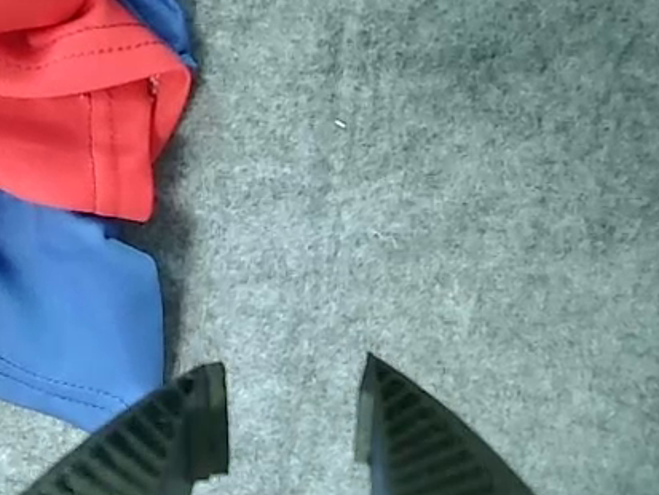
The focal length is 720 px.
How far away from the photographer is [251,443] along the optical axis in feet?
0.811

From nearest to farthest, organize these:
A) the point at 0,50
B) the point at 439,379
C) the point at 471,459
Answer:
the point at 471,459 < the point at 0,50 < the point at 439,379

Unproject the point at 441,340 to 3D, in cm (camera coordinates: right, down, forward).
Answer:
(3.6, 3.0, 23.6)

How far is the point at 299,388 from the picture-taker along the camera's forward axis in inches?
9.53

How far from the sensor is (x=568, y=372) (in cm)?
23.7

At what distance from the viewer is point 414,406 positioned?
0.396 ft

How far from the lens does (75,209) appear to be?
19.6cm

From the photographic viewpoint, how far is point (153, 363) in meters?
0.227

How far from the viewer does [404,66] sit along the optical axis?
21.8 centimetres

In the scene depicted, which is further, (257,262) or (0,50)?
(257,262)

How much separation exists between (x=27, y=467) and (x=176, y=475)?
175 mm

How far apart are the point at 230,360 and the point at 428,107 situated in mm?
104

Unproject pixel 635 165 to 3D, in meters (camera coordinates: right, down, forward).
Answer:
(0.090, -0.024, 0.223)

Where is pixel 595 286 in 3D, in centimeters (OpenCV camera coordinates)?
(8.2, 1.2, 23.1)

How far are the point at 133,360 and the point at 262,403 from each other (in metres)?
0.048

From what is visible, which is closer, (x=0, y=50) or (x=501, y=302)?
(x=0, y=50)

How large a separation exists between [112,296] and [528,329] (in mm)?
131

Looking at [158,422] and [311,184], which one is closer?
[158,422]

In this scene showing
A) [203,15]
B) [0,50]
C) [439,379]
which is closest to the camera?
[0,50]

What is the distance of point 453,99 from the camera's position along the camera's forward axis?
0.721 ft

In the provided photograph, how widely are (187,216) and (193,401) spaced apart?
0.118 m

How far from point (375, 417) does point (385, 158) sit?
0.386 feet

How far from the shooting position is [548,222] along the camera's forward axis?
0.227m
